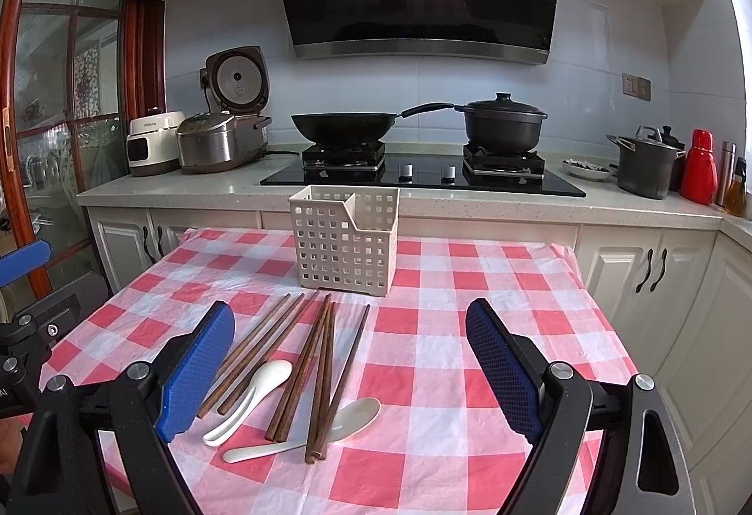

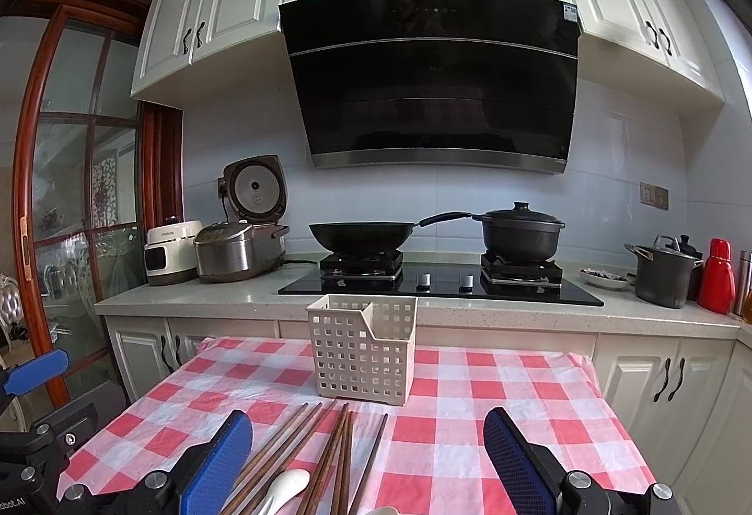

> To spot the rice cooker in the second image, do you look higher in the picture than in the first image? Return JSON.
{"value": "no"}
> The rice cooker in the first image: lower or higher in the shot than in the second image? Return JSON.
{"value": "higher"}
